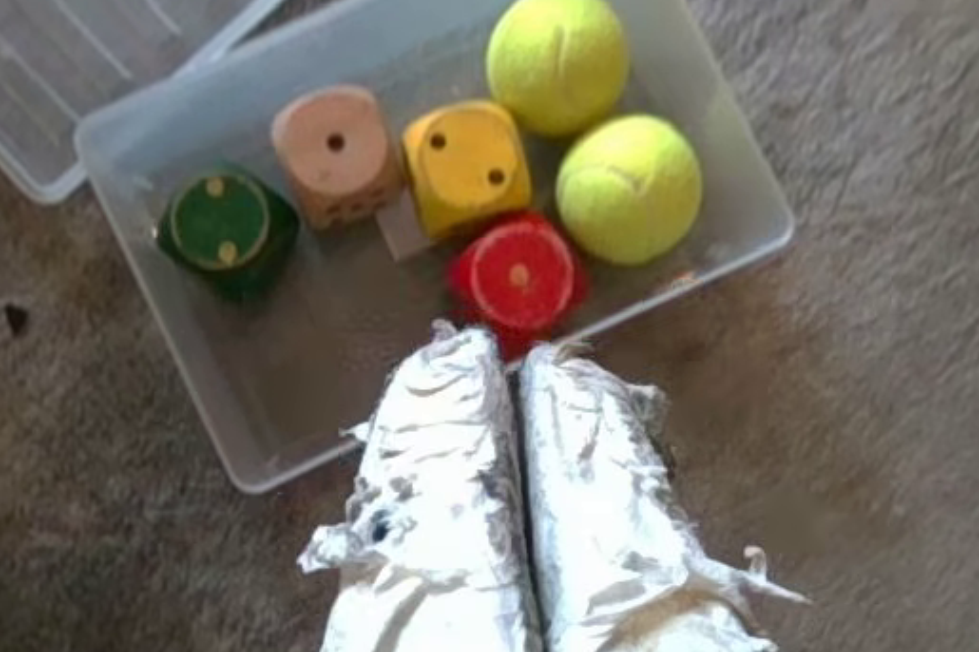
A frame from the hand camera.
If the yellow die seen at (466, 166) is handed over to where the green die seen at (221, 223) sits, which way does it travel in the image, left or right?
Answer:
left
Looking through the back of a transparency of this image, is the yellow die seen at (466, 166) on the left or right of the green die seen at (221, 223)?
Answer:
left
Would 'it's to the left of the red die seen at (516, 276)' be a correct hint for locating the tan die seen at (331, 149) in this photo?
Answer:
yes
